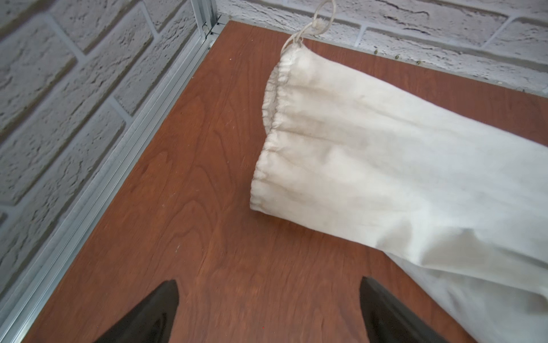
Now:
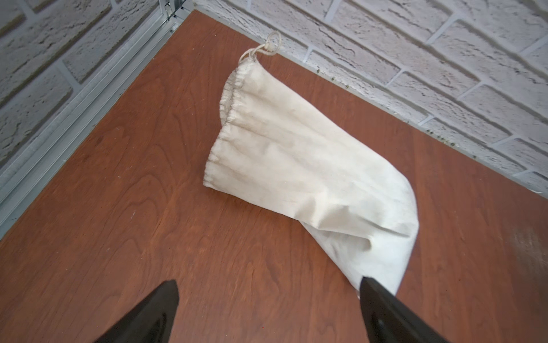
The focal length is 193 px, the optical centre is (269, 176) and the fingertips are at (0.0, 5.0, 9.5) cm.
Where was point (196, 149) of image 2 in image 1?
[240, 165]
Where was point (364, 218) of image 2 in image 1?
[515, 252]
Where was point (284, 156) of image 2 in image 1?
[355, 161]
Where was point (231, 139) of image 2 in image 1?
[280, 148]
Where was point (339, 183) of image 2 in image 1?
[453, 194]
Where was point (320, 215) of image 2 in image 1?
[422, 245]
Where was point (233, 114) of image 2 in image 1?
[278, 118]
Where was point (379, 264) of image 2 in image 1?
out of view
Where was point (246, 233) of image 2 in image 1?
[307, 266]
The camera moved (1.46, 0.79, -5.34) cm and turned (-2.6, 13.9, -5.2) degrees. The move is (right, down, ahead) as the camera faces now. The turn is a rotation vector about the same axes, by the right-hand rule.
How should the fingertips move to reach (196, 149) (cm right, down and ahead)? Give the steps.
Same point in image 1: (240, 165)
Lens distortion: small
Corrected for the turn = (240, 165) rotated by (2.6, -13.9, 5.2) degrees = (191, 150)
Shift in x = 191 - 196 = -5 px, too small to triangulate
Estimated depth ≈ 27.5 cm
Right of the camera = (x - centre x) × depth / focal length = (196 - 269) × 27.5 / 193 = -10.4 cm
Down from the camera = (y - centre y) × depth / focal length = (149 - 176) × 27.5 / 193 = -3.8 cm
Offset = (right, down, depth) - fingertips = (-10.4, -3.8, 27.5) - (0.0, 5.0, 9.5) = (-10.4, -8.8, 18.0) cm
If I closed now, would that point be between the fingertips? no
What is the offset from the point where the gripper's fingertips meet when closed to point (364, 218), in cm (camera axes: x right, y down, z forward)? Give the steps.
Same point in image 1: (515, 252)
Lens distortion: small
Corrected for the turn = (515, 252) rotated by (2.6, -13.9, 5.2) degrees = (412, 242)
Shift in x = 412 - 364 = 48 px
Pixels from centre = 412 - 269 = 143 px
Depth = (focal length × move right - pixels from centre × move ahead) / shift = (193 × 1.46 - 143 × (-5.34)) / 48 = (281.78 - (-763.62)) / 48 = 1045.4 / 48 = 21.8 cm
Right of the camera ≈ 10.8 cm
Down from the camera ≈ 4.5 cm
Offset = (right, down, depth) - fingertips = (10.8, 4.5, 21.8) - (0.0, 5.0, 9.5) = (10.8, -0.5, 12.3) cm
If I closed now, would that point be between the fingertips? no
